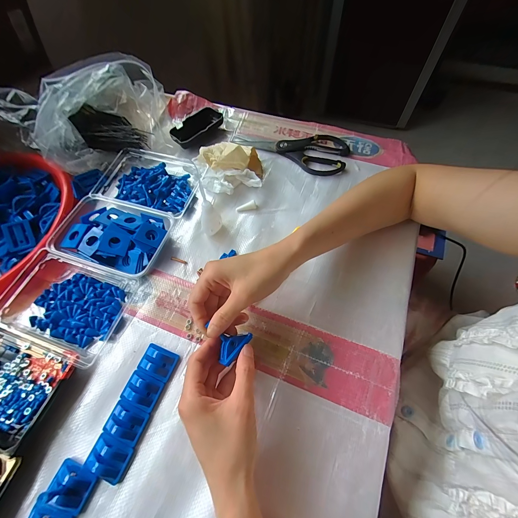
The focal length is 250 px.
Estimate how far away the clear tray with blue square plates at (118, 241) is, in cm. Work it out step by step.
Edges: (64, 220), (161, 250)
Physical size ≈ 15.6 cm
Size in the image = √((161 - 64)² + (250 - 220)²) = 102 px
Distance = focal length × physical size / size in the image = 250 × 15.6 / 102 = 38.2 cm
